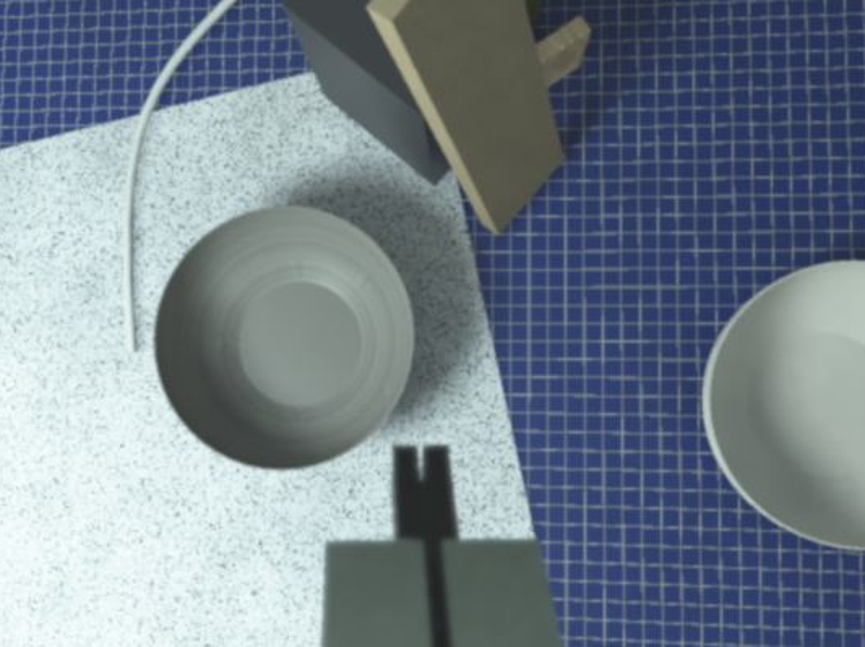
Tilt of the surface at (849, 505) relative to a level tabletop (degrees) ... 35
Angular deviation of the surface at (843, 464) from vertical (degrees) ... 89
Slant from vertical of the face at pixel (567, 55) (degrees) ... 1
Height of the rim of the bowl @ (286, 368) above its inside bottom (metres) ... 0.053
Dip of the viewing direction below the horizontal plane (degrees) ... 83
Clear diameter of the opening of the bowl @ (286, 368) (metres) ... 0.160
